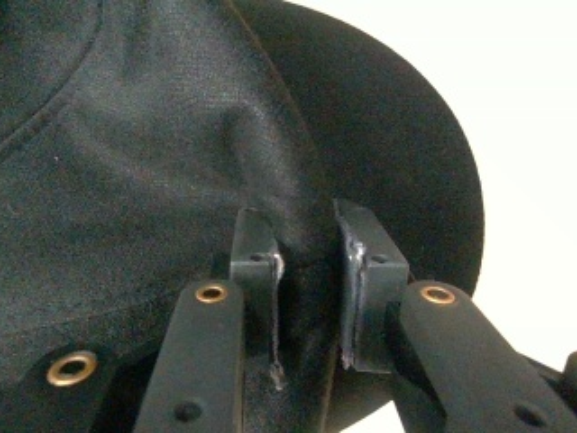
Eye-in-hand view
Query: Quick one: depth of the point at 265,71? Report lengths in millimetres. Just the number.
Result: 95
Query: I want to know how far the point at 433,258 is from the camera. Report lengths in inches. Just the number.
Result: 6.3
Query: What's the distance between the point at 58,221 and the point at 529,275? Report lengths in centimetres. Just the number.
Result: 30.2
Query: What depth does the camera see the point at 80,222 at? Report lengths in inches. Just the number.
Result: 5.7
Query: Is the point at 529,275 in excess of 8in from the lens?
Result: yep
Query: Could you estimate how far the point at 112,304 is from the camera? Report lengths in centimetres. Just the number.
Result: 12.6
